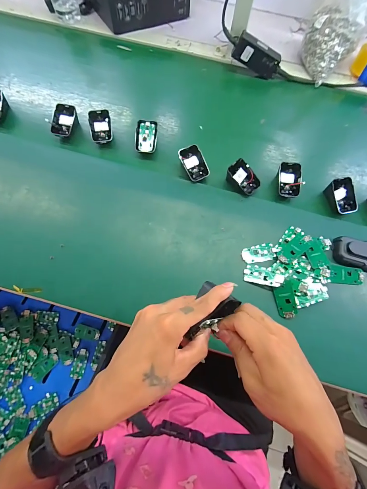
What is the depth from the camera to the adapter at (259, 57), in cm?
59.6
